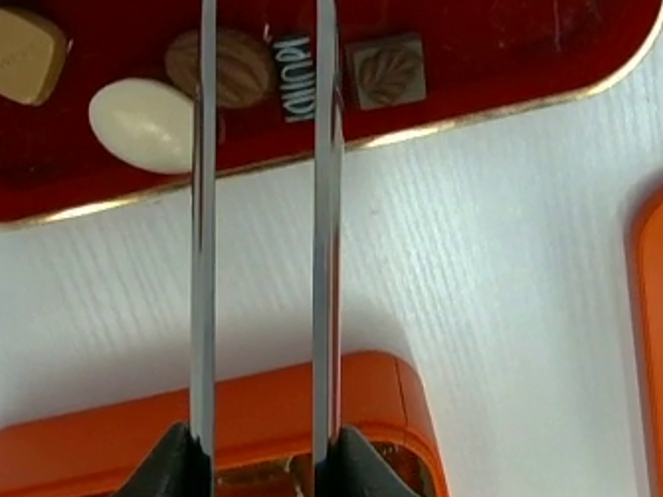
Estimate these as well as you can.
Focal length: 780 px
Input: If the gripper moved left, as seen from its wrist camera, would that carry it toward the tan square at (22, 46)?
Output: Yes
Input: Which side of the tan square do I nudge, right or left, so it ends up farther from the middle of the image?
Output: Right
